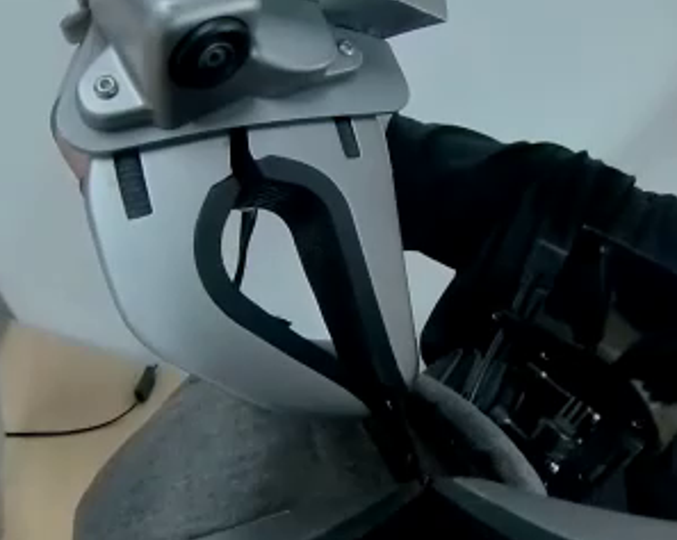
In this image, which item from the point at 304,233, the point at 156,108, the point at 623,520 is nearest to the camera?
the point at 623,520

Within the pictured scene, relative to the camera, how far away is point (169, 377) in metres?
0.474

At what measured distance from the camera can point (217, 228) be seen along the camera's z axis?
4.45 inches

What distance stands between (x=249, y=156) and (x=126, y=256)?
0.048 m

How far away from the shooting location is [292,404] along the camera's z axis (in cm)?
11.5

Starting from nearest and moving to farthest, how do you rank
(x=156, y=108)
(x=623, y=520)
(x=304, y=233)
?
(x=623, y=520), (x=156, y=108), (x=304, y=233)

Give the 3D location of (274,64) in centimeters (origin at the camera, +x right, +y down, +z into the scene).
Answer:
(-2.1, -5.9, 9.6)

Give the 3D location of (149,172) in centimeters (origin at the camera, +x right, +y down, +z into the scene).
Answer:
(-5.5, -2.8, 9.8)

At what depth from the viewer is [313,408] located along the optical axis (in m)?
0.117

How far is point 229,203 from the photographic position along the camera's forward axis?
11.4 cm

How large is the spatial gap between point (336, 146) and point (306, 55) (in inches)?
1.24

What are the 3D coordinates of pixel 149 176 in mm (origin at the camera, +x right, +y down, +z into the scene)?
(-55, -27, 98)

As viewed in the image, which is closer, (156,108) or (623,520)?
(623,520)

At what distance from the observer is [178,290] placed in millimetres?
106

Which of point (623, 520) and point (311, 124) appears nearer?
point (623, 520)

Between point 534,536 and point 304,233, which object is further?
point 304,233

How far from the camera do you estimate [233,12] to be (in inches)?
3.11

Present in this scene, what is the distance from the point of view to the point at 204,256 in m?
0.111

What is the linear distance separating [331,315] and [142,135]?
8.4cm

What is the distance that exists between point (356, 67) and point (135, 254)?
9.2 centimetres

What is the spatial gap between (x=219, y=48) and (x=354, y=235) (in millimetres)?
70

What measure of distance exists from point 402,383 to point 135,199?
0.107 m

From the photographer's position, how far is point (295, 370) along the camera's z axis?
11.4cm
